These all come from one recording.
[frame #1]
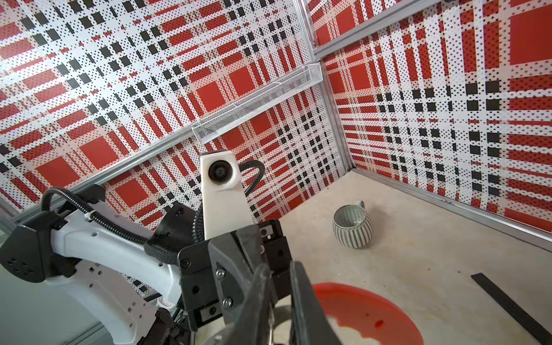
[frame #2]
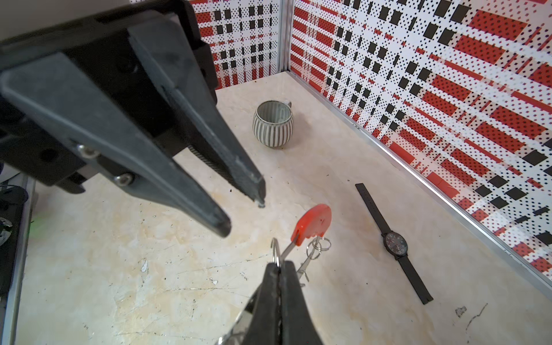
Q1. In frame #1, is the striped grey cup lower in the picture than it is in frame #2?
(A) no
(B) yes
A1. (B)

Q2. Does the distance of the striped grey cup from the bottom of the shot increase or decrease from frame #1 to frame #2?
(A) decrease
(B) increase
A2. (B)

